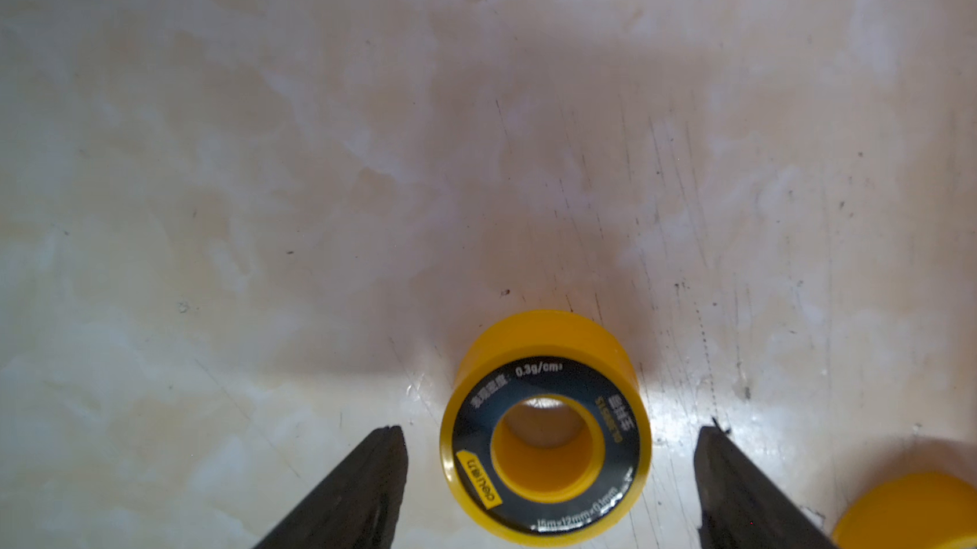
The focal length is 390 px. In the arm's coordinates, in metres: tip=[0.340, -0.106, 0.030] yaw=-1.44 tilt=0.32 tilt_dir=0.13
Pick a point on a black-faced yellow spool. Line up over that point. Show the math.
Black-faced yellow spool: pixel (545, 481)
Where the gripper would land: (539, 414)
Gap right in the picture ≈ 0.002 m
Gap up in the picture ≈ -0.009 m
Picture right, in the arm's axes = (cos(yaw), sin(yaw)) = (cos(-1.44), sin(-1.44)) = (0.130, -0.991)
Picture up, in the arm's axes = (-sin(yaw), cos(yaw)) = (0.991, 0.130)
Move = gap right · picture right + gap up · picture up = 0.002 · (0.130, -0.991) + (-0.009) · (0.991, 0.130) = (-0.009, -0.003) m
Target = tip + move = (0.340, -0.106) + (-0.009, -0.003) = (0.331, -0.109) m
Length of the move = √((-0.009)² + (-0.003)²) = 0.009 m
Lined up before the move (within 0.02 m)? 0.009 < 0.02, so yes
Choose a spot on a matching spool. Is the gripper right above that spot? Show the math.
Matching spool: pixel (924, 531)
Where the gripper would land: (539, 414)
Gap right in the picture ≈ 0.102 m
Gap up in the picture ≈ -0.023 m
Picture right, in the arm's axes = (cos(yaw), sin(yaw)) = (cos(-1.44), sin(-1.44)) = (0.130, -0.991)
Picture up, in the arm's axes = (-sin(yaw), cos(yaw)) = (0.991, 0.130)
Move = gap right · picture right + gap up · picture up = 0.102 · (0.130, -0.991) + (-0.023) · (0.991, 0.130) = (-0.010, -0.104) m
Target = tip + move = (0.340, -0.106) + (-0.010, -0.104) = (0.330, -0.210) m
Length of the move = √((-0.010)² + (-0.104)²) = 0.104 m
Lined up (within 0.02 m)? 0.104 ≥ 0.02, so no
